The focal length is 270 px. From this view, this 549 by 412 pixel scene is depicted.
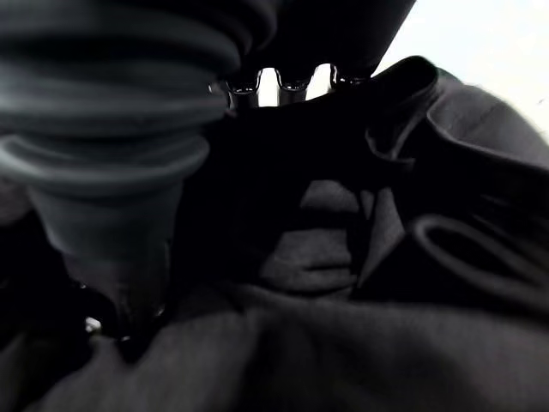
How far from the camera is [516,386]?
0.052m

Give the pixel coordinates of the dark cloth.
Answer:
(359, 257)

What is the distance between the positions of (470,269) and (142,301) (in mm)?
99

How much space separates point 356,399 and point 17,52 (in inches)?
3.74

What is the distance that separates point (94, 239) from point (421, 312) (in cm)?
8.4

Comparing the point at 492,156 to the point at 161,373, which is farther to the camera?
the point at 492,156

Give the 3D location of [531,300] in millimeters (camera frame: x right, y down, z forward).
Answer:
(64, 20, 64)

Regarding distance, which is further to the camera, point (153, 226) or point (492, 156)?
point (492, 156)

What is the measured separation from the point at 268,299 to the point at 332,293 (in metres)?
0.026

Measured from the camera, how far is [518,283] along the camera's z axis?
7.2 cm

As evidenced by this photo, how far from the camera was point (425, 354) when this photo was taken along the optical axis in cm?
6.4

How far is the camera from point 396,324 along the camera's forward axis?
2.76 inches

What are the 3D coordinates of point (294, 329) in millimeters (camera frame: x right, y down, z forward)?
(9, 31, 75)

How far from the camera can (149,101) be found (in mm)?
51

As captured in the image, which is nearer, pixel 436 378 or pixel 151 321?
pixel 436 378

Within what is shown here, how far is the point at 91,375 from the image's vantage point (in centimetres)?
6.9

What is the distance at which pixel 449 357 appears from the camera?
0.062 m

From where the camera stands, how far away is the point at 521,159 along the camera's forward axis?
98 mm
